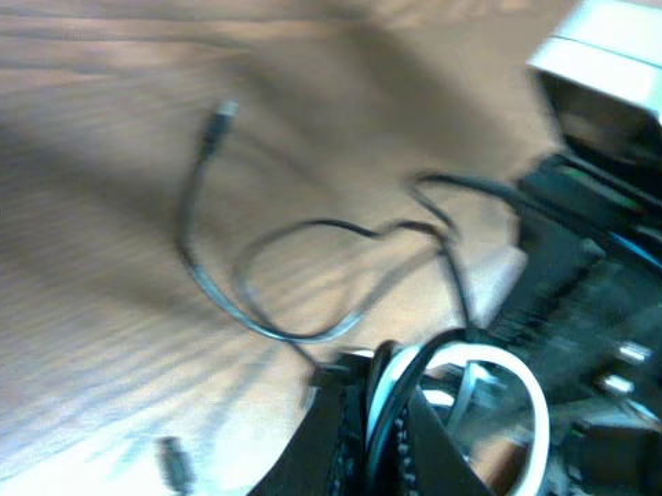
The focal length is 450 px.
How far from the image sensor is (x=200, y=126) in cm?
28.6

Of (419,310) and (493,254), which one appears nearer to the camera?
(419,310)

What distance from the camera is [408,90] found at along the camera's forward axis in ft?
1.323

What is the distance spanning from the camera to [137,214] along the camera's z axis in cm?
25.3

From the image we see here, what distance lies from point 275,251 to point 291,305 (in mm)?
36

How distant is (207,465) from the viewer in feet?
0.791

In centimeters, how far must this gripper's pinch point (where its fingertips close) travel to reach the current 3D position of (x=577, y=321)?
7.7

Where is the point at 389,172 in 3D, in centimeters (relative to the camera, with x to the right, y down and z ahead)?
(4.9, -6.2, 36.5)

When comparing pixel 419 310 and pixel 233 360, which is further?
pixel 419 310

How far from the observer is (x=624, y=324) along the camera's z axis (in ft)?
0.402

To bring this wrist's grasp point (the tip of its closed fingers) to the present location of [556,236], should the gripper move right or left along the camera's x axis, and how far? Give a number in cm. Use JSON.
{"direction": "right", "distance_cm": 6.4}

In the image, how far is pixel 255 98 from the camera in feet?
1.024

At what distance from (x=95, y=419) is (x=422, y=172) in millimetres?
293

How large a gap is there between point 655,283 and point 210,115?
25.9 cm

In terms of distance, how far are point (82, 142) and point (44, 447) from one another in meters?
0.149

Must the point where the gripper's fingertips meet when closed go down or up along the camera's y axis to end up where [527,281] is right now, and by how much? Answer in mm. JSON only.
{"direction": "up", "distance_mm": 23}

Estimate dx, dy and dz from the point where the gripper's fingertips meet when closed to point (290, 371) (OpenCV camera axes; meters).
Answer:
(-0.033, 0.042, 0.184)

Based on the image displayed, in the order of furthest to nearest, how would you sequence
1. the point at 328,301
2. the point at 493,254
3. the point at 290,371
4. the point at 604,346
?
the point at 493,254
the point at 328,301
the point at 290,371
the point at 604,346

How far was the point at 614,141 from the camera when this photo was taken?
11.7cm

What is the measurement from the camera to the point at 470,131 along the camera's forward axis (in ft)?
1.448

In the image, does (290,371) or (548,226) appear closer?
(548,226)

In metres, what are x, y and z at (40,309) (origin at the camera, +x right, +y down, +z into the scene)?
(-0.134, 0.029, 0.220)

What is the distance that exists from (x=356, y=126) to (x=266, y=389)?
209mm

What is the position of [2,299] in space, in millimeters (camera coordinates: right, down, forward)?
(-146, 23, 214)

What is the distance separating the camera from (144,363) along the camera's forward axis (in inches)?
9.36

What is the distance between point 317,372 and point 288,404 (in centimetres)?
2.7

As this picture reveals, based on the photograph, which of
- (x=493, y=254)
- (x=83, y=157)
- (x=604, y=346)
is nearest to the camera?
(x=604, y=346)
